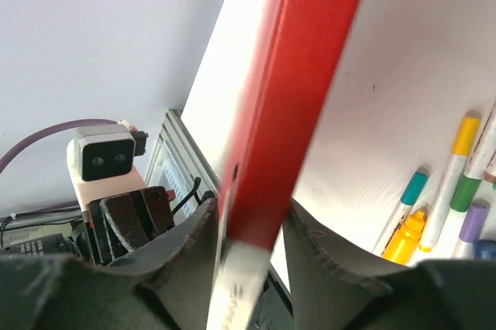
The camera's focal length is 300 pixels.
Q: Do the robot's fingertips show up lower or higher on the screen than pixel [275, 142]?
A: Lower.
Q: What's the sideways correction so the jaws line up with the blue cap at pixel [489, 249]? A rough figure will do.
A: Right 18 cm.
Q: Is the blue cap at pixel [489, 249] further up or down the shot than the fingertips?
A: Down.
